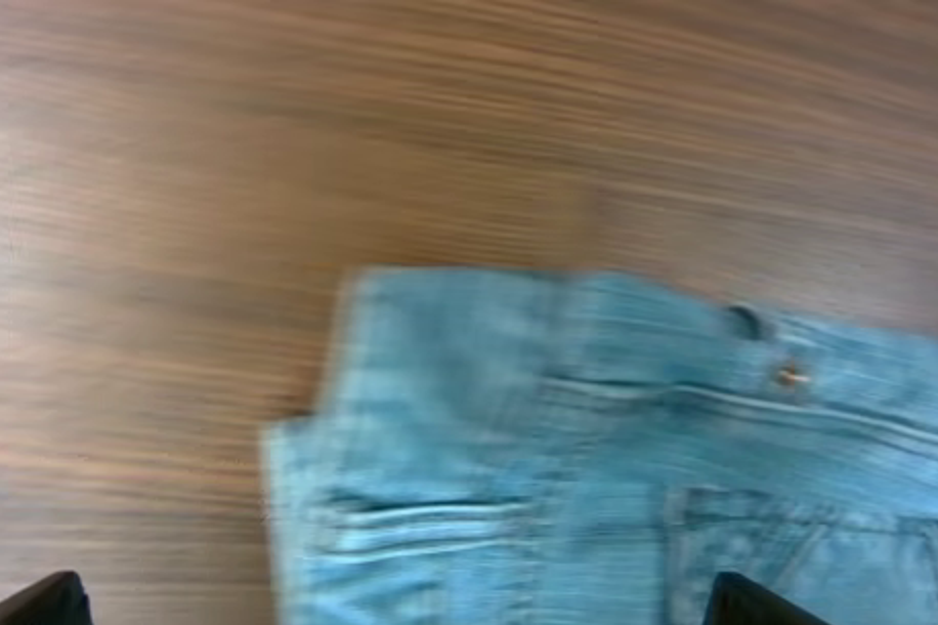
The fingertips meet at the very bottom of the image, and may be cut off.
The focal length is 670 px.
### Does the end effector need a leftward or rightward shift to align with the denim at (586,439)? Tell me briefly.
That's right.

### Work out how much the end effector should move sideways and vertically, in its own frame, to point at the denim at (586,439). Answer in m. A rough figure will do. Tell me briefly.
You'd move 0.05 m to the right and 0.03 m down.

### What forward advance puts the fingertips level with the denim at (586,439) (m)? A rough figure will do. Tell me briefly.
0.09 m from the fingertips.

